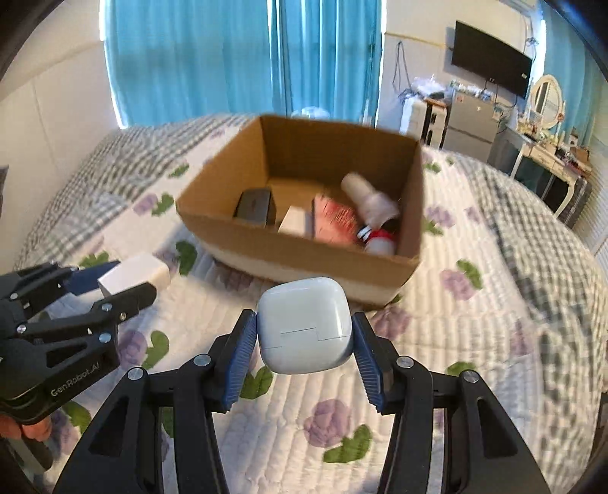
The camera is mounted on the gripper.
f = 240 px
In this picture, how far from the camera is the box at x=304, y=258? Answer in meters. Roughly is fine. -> 0.18
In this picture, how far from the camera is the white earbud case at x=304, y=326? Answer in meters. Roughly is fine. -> 0.10
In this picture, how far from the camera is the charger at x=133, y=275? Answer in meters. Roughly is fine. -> 0.13
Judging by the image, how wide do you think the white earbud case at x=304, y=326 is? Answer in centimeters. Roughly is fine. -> 4
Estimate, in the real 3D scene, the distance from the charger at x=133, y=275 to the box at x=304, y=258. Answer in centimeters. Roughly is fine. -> 13
